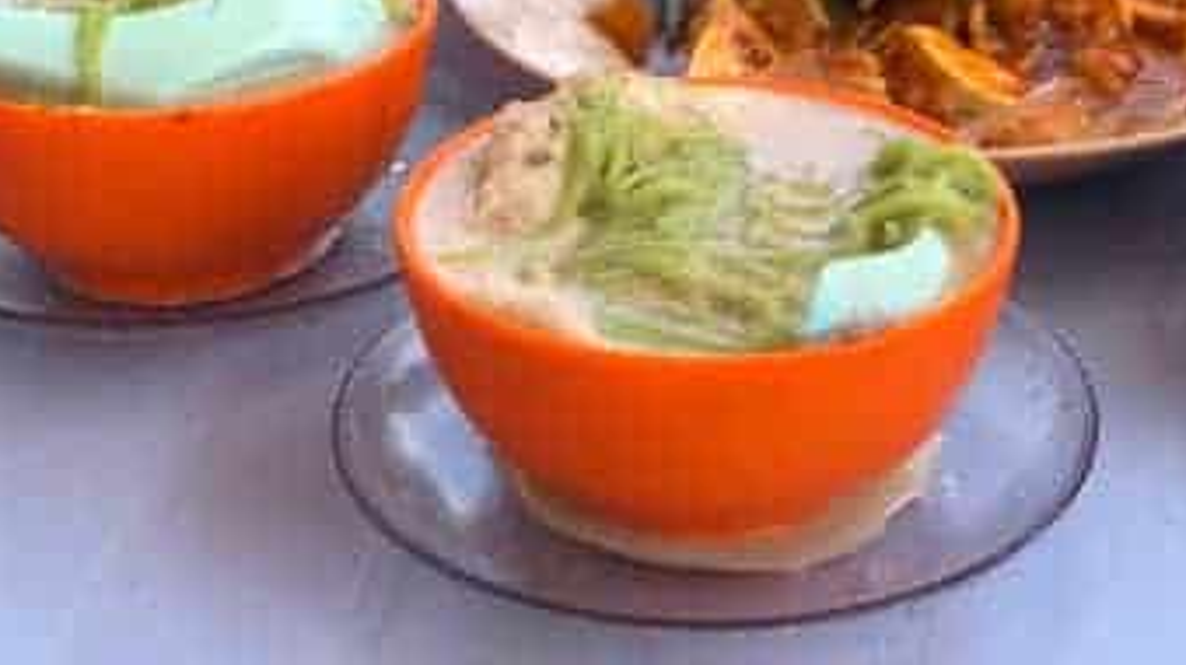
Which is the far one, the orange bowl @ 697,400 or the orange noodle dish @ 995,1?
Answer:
The orange noodle dish.
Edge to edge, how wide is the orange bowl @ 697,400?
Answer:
3.9 inches.
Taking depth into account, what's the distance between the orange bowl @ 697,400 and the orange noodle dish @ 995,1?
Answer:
9.2 inches.
